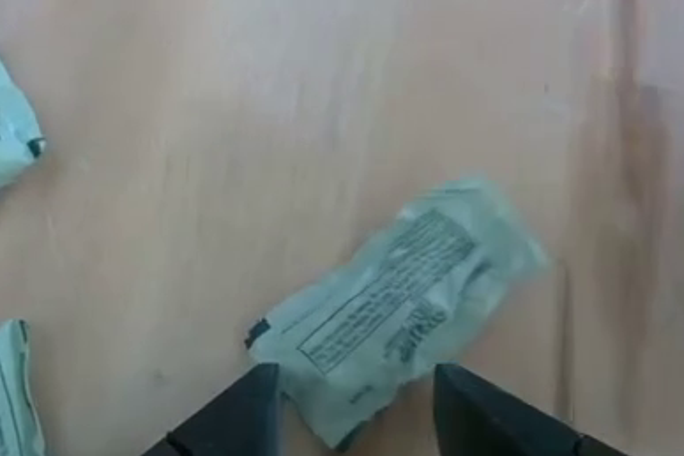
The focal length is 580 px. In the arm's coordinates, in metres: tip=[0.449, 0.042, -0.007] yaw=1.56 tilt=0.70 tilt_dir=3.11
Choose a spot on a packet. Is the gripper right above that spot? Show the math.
Packet: at (398, 310)
Where the gripper would land: (370, 395)
Offset right in the image ≈ 0.006 m
Offset up in the image ≈ 0.016 m
Image right, in the arm's axes = (cos(yaw), sin(yaw)) = (cos(1.56), sin(1.56)) = (0.011, 1.000)
Image up, in the arm's axes = (-sin(yaw), cos(yaw)) = (-1.000, 0.011)
Move = offset right × image right + offset up × image up = 0.006 × (0.011, 1.000) + 0.016 × (-1.000, 0.011) = (-0.016, 0.006) m
Target = tip + move = (0.449, 0.042) + (-0.016, 0.006) = (0.433, 0.048) m
Distance to move = √((-0.016)² + 0.006²) = 0.017 m
Lined up (within 0.02 m)? 0.017 < 0.02, so yes
